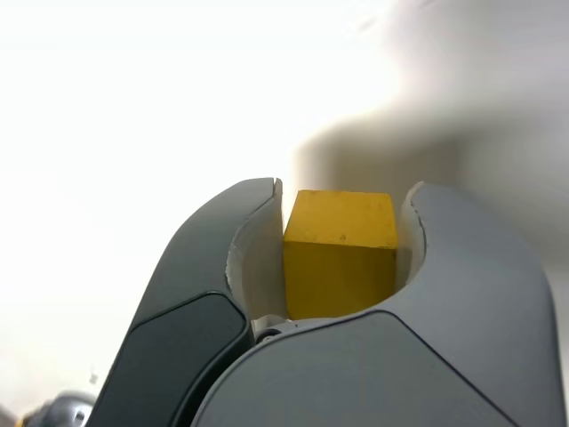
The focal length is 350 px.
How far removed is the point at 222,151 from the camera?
19.9cm

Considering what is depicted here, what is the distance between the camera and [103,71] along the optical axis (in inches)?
7.48

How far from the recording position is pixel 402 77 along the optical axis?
0.159 meters

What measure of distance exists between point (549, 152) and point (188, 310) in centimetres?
17.7

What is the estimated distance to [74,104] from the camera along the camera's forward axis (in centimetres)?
20.5

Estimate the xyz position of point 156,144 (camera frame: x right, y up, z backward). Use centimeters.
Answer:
(-7.5, 4.1, -20.7)

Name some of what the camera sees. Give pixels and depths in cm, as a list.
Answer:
- yellow cube (340, 254): 11.6 cm

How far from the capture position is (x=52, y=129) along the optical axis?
218 millimetres

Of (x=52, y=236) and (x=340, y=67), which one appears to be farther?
(x=52, y=236)

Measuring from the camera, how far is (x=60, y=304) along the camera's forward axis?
0.321m

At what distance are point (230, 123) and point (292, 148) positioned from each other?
0.037 meters

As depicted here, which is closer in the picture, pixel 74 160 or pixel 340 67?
pixel 340 67

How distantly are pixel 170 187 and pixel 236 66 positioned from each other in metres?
0.089

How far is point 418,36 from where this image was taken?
149 mm

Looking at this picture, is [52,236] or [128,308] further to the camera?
[128,308]

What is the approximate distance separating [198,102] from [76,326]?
27.2cm

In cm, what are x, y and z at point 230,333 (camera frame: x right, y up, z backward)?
(-1.0, -2.3, -6.6)

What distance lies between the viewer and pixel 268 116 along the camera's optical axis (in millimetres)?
183
